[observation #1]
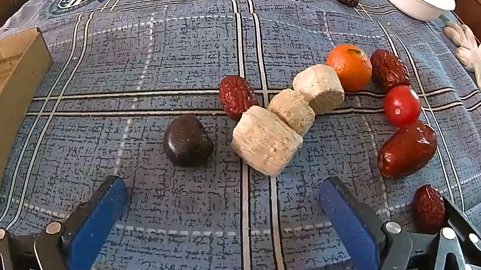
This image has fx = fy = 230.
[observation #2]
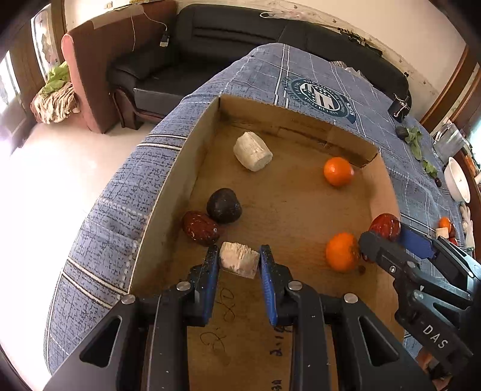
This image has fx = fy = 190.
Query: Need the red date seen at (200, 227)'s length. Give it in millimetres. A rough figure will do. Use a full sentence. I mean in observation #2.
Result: Lengthwise, the red date seen at (200, 227) comes in at around 28 mm.
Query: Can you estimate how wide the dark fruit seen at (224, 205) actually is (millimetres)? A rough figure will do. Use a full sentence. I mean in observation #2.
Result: The real-world width of the dark fruit seen at (224, 205) is close to 24 mm.
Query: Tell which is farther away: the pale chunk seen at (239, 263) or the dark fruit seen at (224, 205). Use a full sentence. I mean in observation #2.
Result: Of the pale chunk seen at (239, 263) and the dark fruit seen at (224, 205), the more remote from the camera is the dark fruit.
